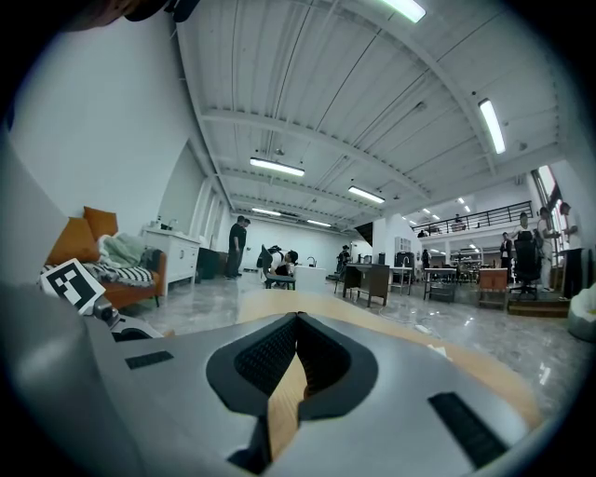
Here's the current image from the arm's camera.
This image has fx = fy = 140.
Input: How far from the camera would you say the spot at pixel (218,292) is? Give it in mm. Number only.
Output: 2097
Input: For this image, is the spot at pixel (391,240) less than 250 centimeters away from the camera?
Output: No
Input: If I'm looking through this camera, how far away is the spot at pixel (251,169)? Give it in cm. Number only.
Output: 332.0
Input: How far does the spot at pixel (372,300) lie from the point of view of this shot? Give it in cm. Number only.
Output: 264.8
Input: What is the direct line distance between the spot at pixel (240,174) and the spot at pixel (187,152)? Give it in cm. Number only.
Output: 153.2
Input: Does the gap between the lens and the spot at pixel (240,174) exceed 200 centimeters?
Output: Yes
